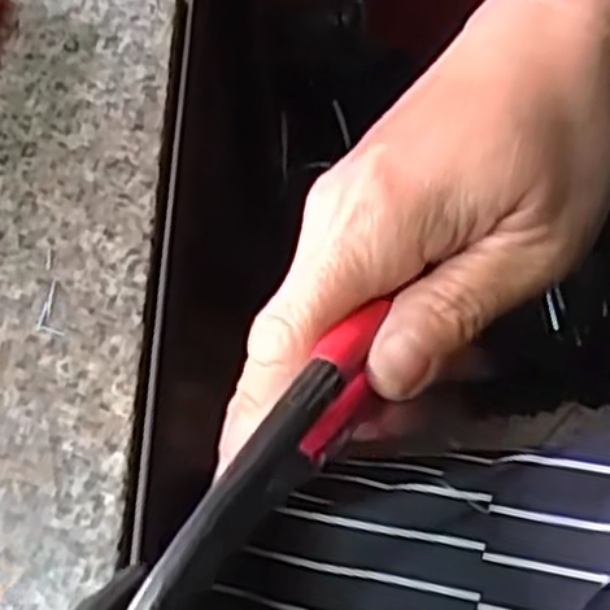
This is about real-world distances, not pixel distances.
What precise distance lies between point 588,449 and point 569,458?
11 millimetres

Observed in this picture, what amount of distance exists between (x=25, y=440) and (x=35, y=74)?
6.84 inches

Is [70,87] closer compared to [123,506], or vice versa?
[123,506]

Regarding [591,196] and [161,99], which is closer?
[591,196]

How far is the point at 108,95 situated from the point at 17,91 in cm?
4.2

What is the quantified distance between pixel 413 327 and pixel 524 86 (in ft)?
0.220

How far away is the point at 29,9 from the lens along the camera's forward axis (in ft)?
1.430

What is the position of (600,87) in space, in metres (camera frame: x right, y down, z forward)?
(0.074, -0.055, 0.235)

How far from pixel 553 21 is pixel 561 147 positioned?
40 mm

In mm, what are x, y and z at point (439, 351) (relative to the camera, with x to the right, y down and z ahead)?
(30, 10, 213)

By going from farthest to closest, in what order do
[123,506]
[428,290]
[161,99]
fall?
[161,99]
[123,506]
[428,290]

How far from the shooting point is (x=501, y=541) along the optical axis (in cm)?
47.6

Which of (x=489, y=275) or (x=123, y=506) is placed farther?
(x=123, y=506)

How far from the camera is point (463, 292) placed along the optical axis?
216 millimetres

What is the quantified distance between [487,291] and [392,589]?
0.306 metres

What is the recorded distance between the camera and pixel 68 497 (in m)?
0.336

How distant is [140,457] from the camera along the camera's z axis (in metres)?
0.346

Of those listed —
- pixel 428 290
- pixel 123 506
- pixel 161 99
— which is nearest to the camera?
pixel 428 290

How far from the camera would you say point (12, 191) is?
0.393 meters

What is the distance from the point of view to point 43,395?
0.353 meters

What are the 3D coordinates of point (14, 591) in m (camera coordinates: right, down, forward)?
(-0.099, 0.097, 0.321)

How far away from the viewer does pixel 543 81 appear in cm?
22.8

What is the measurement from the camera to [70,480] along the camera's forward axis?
0.338 metres
